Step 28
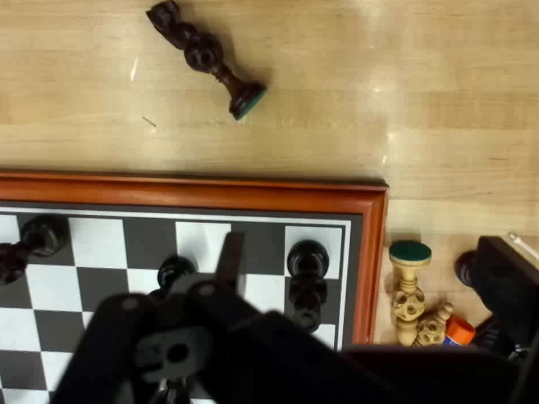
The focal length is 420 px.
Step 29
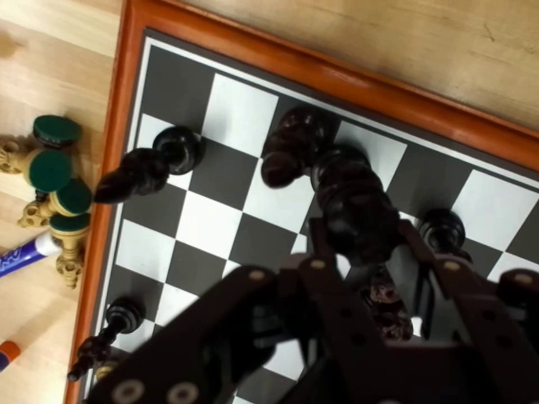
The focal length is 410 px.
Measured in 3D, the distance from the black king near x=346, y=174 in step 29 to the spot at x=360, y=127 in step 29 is 66 mm.
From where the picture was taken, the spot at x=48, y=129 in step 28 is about 311 mm away.
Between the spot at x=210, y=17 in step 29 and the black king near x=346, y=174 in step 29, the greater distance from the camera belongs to the spot at x=210, y=17 in step 29.
